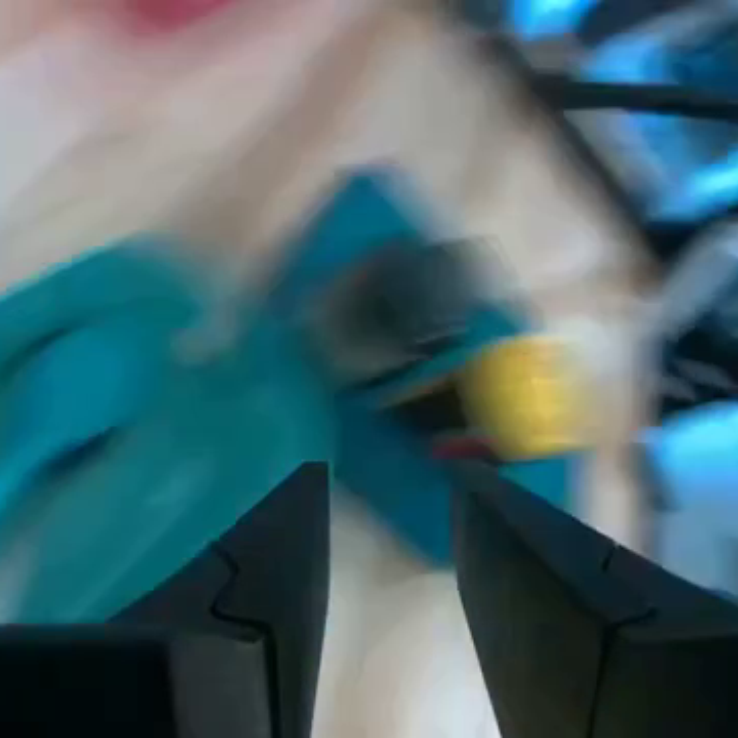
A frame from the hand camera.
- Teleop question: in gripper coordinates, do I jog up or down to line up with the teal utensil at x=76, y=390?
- down
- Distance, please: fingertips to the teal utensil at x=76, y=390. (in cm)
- ~15.7cm
